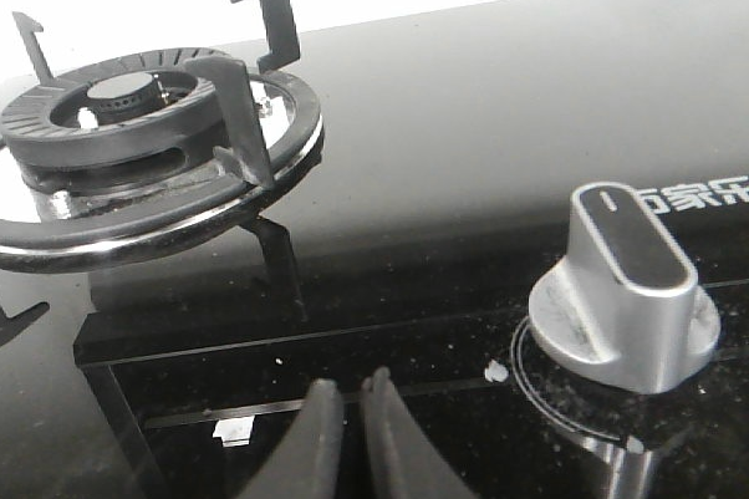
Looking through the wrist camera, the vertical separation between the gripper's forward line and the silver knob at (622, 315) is 1.1 centimeters up.
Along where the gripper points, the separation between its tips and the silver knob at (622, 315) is 2.3 centimeters.
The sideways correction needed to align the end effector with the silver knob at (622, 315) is 6.0 centimeters right.
